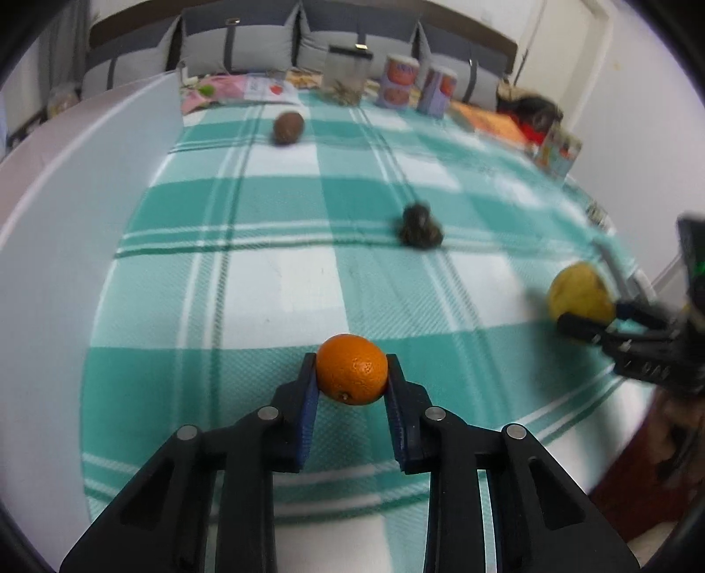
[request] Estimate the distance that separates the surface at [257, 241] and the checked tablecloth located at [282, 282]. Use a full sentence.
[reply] distance from the surface at [257, 241] to the checked tablecloth located at [282, 282] is roughly 1.7 inches
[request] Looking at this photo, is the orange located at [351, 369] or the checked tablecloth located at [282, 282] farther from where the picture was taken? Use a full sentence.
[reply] Of the orange located at [351, 369] and the checked tablecloth located at [282, 282], the camera is farther from the checked tablecloth.
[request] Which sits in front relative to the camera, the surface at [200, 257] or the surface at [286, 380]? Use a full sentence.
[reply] Comparing the surface at [200, 257] and the surface at [286, 380], the smaller distance from the camera belongs to the surface at [286, 380].
